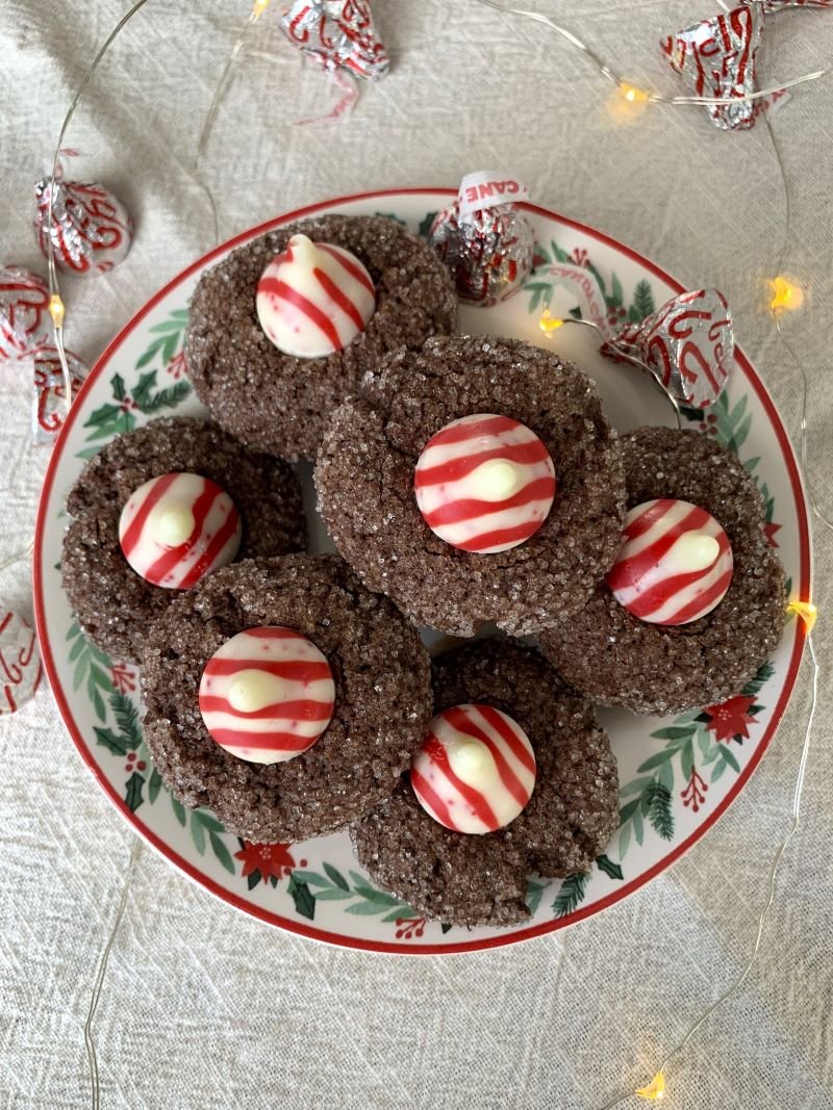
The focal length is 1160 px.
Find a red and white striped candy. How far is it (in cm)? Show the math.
Position in the image: (484, 483)
Edges: (417, 498), (553, 467)
Apparent size = √((553 - 417)² + (498 - 467)²) = 139 px
Actual size ≈ 2.3 cm
Distance = focal length · actual size / apparent size = 1160 · 2.3 / 139 = 19.2 cm
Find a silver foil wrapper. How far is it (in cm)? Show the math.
Position in the image: (683, 346)
Edges: (604, 343), (733, 350)
Apparent size = √((733 - 604)² + (350 - 343)²) = 129 px
Actual size ≈ 2.5 cm
Distance = focal length · actual size / apparent size = 1160 · 2.5 / 129 = 22.5 cm
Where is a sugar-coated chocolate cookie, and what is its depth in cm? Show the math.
Position in the image: (392, 497)
Edges: (337, 409), (611, 562)
Apparent size = √((611 - 337)² + (562 - 409)²) = 314 px
Actual size ≈ 5.4 cm
Distance = focal length · actual size / apparent size = 1160 · 5.4 / 314 = 19.9 cm
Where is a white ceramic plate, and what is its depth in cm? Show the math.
Position in the image: (646, 749)
Edges: (62, 711), (806, 522)
Apparent size = √((806 - 62)² + (711 - 522)²) = 768 px
Actual size ≈ 15.5 cm
Distance = focal length · actual size / apparent size = 1160 · 15.5 / 768 = 23.4 cm
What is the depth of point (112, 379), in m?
0.244
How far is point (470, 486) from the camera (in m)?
0.185
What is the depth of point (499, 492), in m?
0.183
